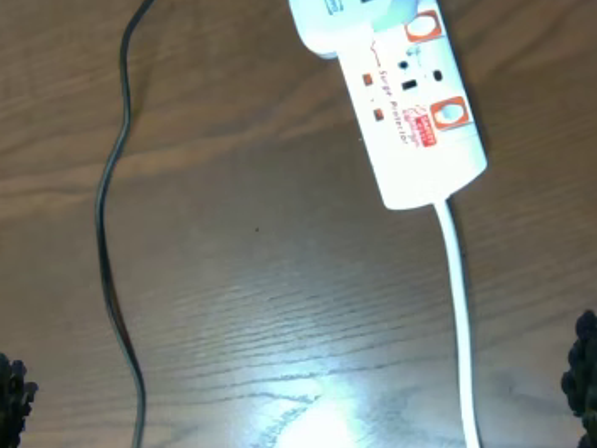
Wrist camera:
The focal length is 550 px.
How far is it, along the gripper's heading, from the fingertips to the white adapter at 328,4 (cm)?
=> 24.2
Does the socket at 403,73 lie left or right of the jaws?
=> right
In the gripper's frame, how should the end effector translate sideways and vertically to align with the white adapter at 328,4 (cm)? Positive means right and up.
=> 2.9, 3.5
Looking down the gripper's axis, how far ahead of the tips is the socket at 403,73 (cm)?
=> 25.2
